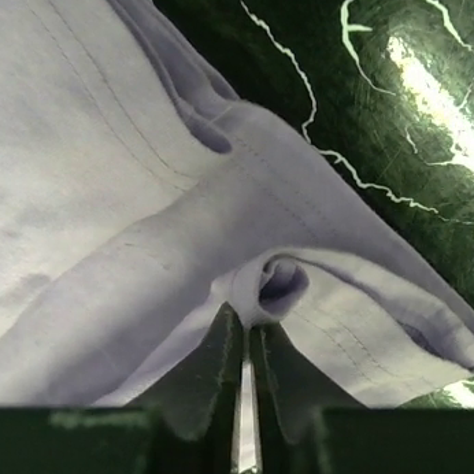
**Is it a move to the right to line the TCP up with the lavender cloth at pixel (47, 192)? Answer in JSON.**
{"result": false}

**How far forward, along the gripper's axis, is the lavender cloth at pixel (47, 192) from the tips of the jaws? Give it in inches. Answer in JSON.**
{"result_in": 1.7}

